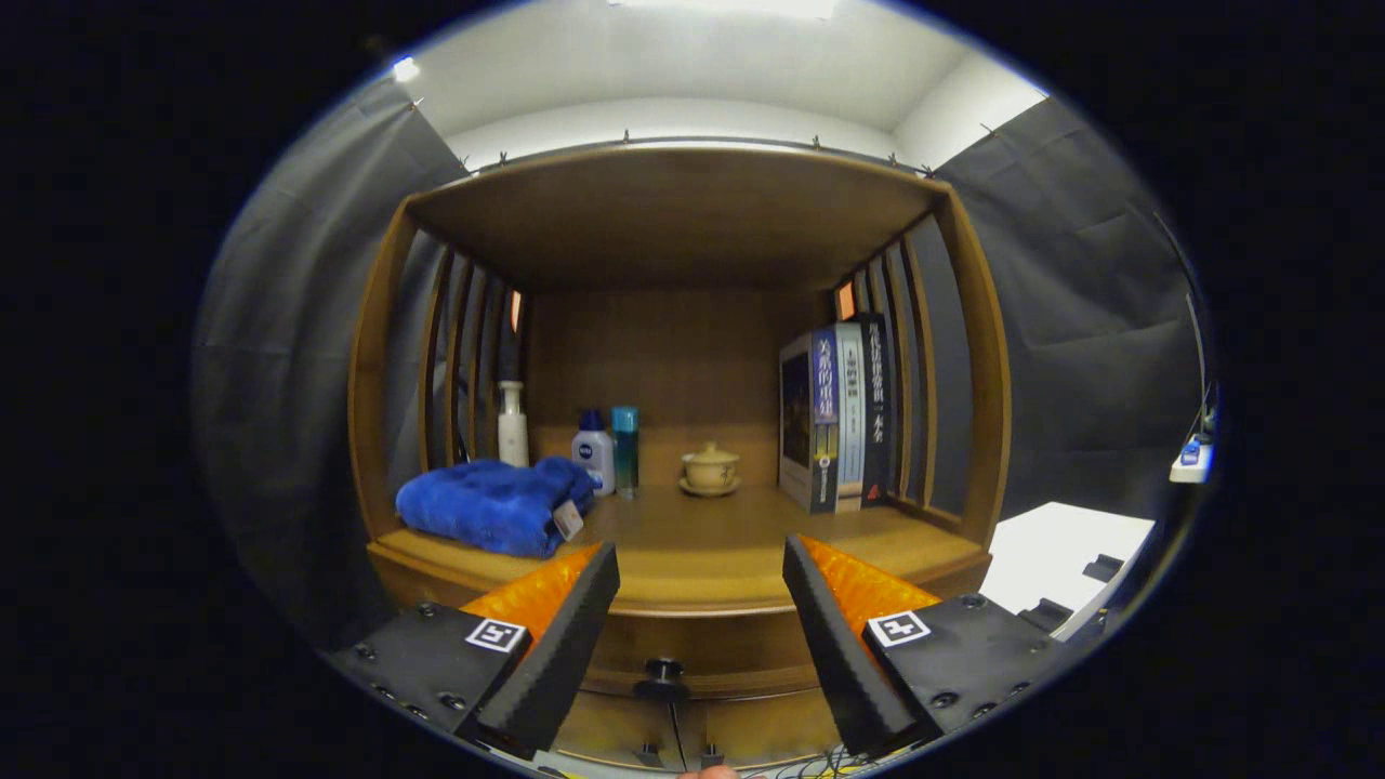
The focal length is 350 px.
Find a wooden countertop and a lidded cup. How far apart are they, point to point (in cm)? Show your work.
Wooden countertop: at (703, 552), depth ≈ 29.5 cm
Lidded cup: at (710, 467), depth ≈ 47.7 cm
Offset across the image ≈ 5.5 cm
Depth offset = 47.7 − 29.5 = 18.2 cm
Distance = √(offset across the image² + depth offset²) = √(5.5² + 18.2²) = 19.0 cm
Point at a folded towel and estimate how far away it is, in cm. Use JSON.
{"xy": [492, 503], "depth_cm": 25.5}
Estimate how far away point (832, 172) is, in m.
0.24
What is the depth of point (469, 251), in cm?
35.0
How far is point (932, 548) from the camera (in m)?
0.25
